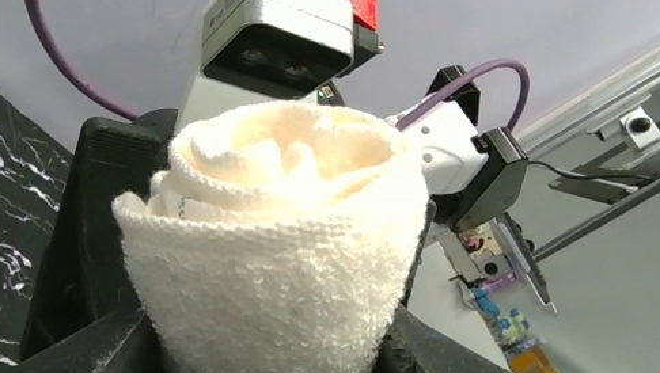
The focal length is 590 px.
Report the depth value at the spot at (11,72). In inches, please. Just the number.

26.3

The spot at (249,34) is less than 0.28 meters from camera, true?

Yes

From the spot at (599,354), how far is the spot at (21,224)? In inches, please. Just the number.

107.0

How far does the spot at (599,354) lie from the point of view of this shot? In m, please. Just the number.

2.701

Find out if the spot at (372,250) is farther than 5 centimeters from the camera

Yes

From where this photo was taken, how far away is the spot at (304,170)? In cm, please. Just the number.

9.6

